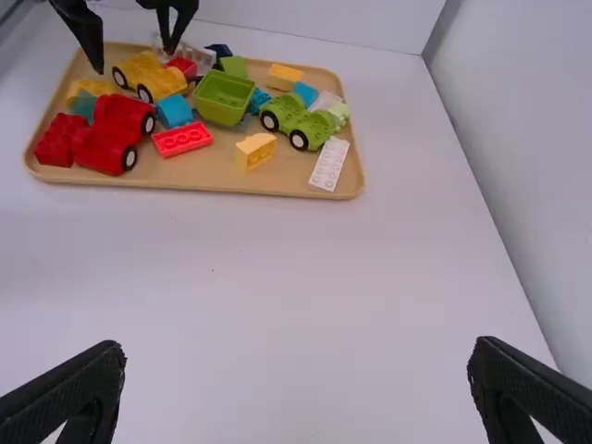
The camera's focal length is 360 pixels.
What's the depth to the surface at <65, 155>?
It's 37.5 centimeters away.
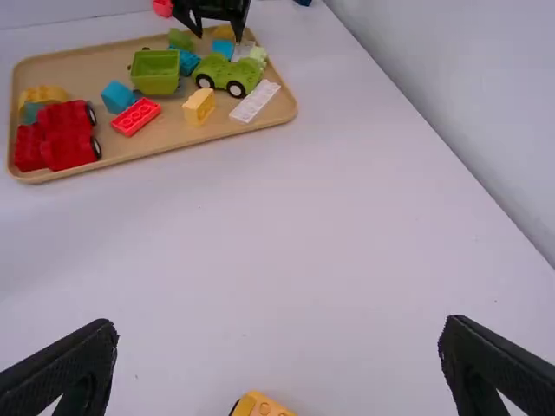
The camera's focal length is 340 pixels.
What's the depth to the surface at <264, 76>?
It's 53.6 centimeters away.
